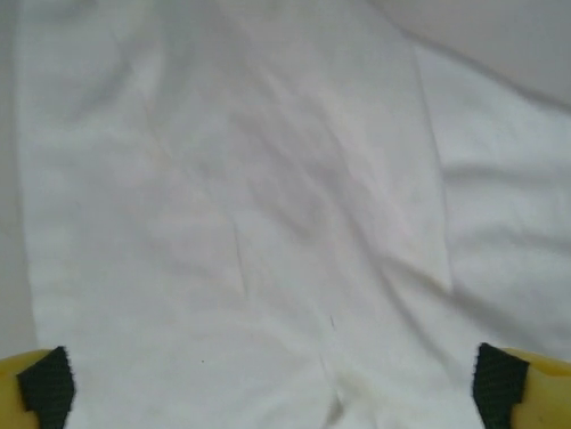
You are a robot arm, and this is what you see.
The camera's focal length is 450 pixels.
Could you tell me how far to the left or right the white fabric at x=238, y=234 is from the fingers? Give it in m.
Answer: About 0.016 m to the left, I think.
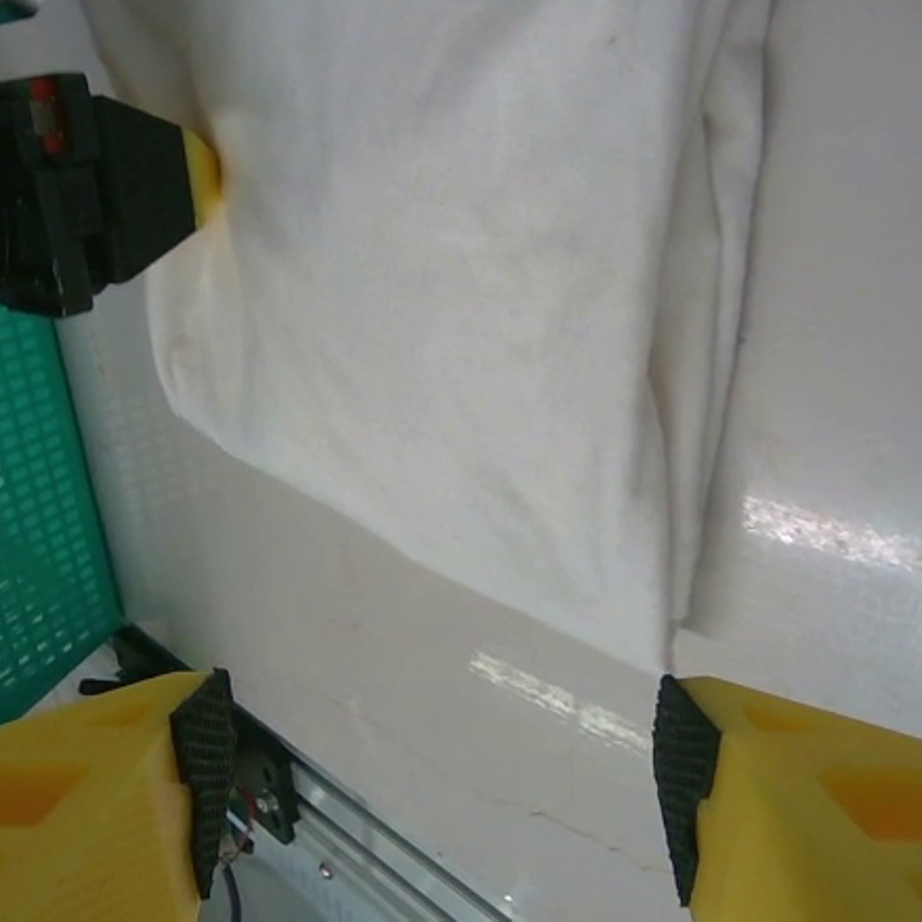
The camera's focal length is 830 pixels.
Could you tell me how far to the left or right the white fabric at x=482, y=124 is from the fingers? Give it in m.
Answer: About 0.011 m to the right, I think.
